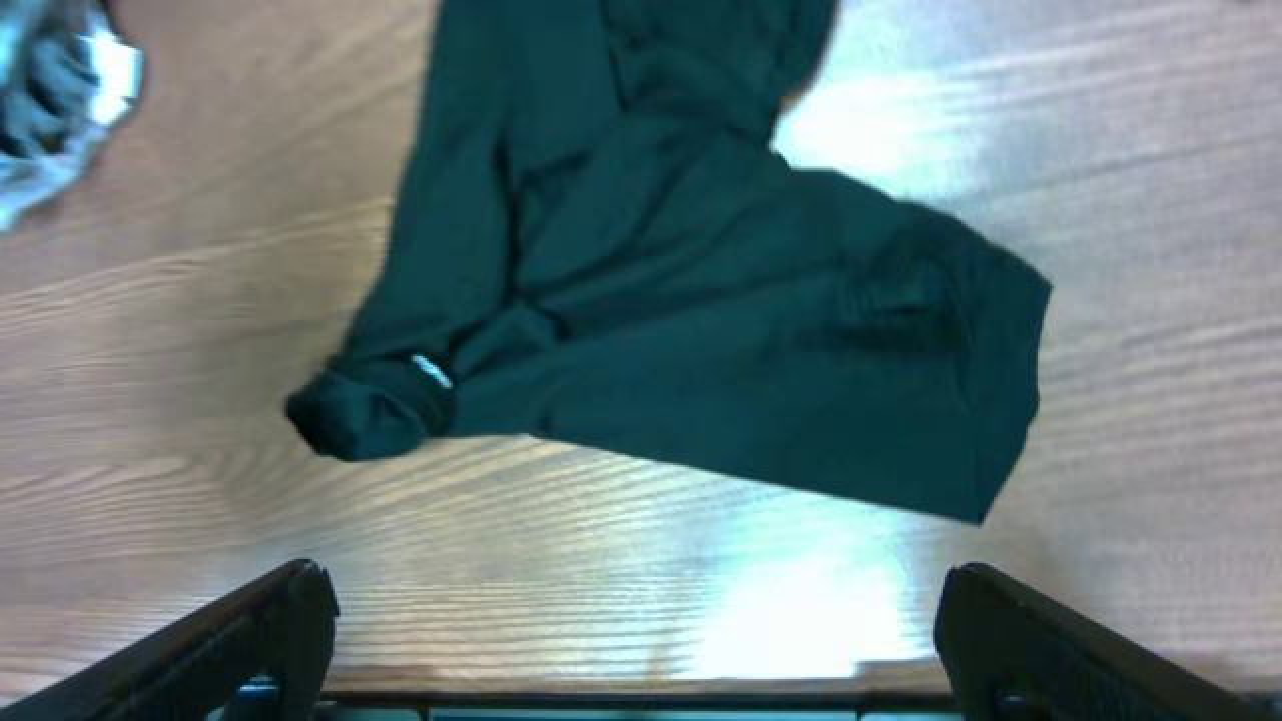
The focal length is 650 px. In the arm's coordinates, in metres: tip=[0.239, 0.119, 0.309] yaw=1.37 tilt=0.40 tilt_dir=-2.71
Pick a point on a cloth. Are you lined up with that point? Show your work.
Cloth: at (674, 301)
Spot straight below the gripper: (760, 366)
Offset right in the picture: about -0.053 m
Offset up in the picture: about 0.037 m
Picture right, in the arm's axes = (cos(yaw), sin(yaw)) = (cos(1.37), sin(1.37)) = (0.199, 0.980)
Picture up, in the arm's axes = (-sin(yaw), cos(yaw)) = (-0.980, 0.199)
Move = offset right * picture right + offset up * picture up = -0.053 * (0.199, 0.980) + 0.037 * (-0.980, 0.199) = (-0.047, -0.045) m
Goal = tip + move = (0.239, 0.119) + (-0.047, -0.045) = (0.192, 0.074) m
Length of the move = sqrt((-0.047)^2 + (-0.045)^2) = 0.065 m
Lined up (within 0.02 m)? 0.065 >= 0.02, so no
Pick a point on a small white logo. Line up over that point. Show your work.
Small white logo: at (425, 363)
Spot straight below the gripper: (760, 366)
Offset right in the picture: about -0.214 m
Offset up in the picture: about -0.004 m
Picture right, in the arm's axes = (cos(yaw), sin(yaw)) = (cos(1.37), sin(1.37)) = (0.199, 0.980)
Picture up, in the arm's axes = (-sin(yaw), cos(yaw)) = (-0.980, 0.199)
Move = offset right * picture right + offset up * picture up = -0.214 * (0.199, 0.980) + (-0.004) * (-0.980, 0.199) = (-0.039, -0.211) m
Goal = tip + move = (0.239, 0.119) + (-0.039, -0.211) = (0.200, -0.092) m
Length of the move = sqrt((-0.039)^2 + (-0.211)^2) = 0.215 m
Already lined up (within 0.02 m)? 0.215 >= 0.02, so no
